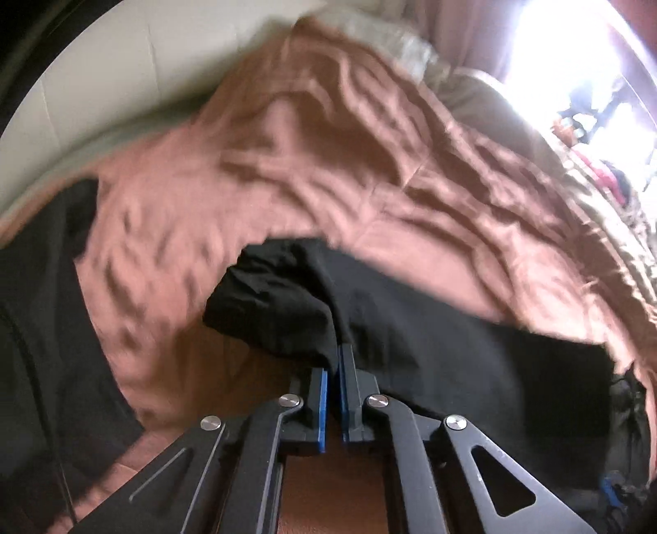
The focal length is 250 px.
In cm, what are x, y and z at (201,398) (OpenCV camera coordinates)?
(-7.5, 6.7, 12.3)

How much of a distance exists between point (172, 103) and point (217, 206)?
42.2cm

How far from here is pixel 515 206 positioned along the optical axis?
364 millimetres

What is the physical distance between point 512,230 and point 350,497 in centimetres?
42.3

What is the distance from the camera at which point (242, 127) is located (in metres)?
0.30

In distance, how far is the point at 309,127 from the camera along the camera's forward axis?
1.019 ft

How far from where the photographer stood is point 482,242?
0.902 feet

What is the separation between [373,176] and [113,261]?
310 mm

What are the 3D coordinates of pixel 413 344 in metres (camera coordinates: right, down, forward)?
(0.045, 0.033, 0.129)

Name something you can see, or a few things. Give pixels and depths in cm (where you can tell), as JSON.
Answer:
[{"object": "cream padded headboard", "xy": [122, 74]}, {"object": "bedspread", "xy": [328, 143], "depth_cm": 31.1}]

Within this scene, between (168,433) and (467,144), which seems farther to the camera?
(467,144)

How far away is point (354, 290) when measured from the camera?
0.14m

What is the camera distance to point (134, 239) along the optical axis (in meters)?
0.18

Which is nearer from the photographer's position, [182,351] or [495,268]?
[182,351]

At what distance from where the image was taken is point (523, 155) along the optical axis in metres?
0.49

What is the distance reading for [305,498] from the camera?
0.10 m

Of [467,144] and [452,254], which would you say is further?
[467,144]

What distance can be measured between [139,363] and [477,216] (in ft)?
1.37
